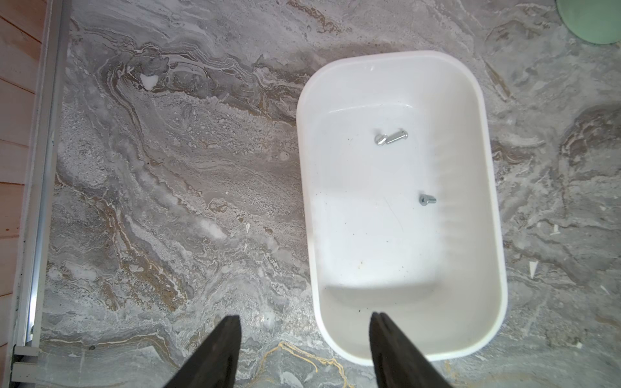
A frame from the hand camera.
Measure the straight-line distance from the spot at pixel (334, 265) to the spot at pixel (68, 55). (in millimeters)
around 381 millimeters
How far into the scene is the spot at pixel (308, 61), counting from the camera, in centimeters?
around 25.0 centimeters
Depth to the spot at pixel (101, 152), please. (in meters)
around 0.248 meters
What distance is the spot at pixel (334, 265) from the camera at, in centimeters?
around 23.8 centimeters
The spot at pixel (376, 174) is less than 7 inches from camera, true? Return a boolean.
false
